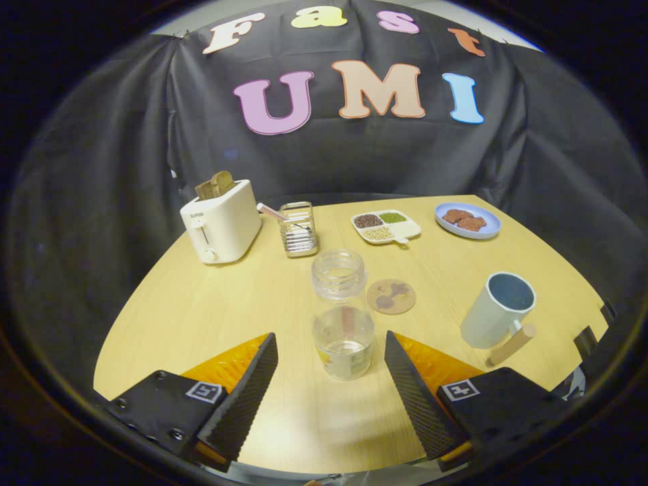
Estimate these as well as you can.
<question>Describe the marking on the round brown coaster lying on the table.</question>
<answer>Dark brown blotchy shapes</answer>
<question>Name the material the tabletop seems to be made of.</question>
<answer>Light-coloured wood</answer>
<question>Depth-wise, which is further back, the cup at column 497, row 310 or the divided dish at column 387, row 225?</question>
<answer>divided dish</answer>
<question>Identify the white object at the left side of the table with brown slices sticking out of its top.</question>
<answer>It is a toaster with slices of bread in it.</answer>
